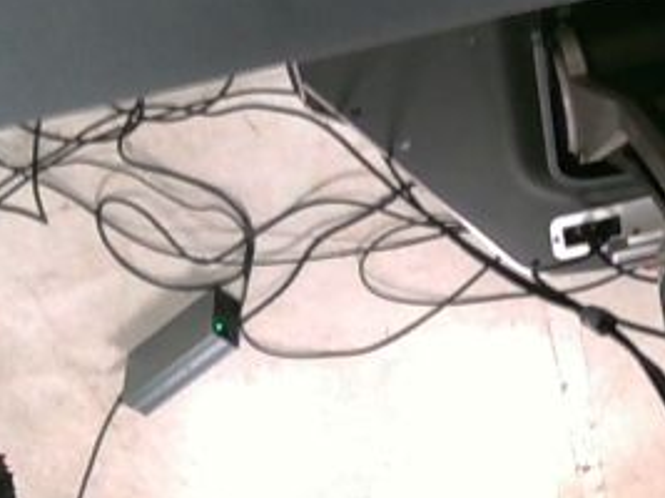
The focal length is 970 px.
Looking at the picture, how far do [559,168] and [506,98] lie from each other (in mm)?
102

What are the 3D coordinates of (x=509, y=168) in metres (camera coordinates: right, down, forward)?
(0.170, -0.077, 0.920)

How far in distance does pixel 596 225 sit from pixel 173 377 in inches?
28.97

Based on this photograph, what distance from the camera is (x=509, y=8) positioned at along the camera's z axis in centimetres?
19.7

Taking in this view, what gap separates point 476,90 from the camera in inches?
33.63

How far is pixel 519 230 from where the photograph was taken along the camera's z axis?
976mm

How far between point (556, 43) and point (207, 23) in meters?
0.66

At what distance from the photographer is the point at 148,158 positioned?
1289 mm

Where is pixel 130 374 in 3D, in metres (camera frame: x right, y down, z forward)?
(-0.303, 0.192, 1.493)

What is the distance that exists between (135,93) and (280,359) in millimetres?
1337

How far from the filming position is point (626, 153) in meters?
0.76

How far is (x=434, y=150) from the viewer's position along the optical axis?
90.4 cm

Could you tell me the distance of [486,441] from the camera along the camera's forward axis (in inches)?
65.68

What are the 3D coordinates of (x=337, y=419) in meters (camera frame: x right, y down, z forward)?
(0.011, 0.285, 1.617)

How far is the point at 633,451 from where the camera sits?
1.70m

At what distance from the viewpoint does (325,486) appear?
173.4 cm
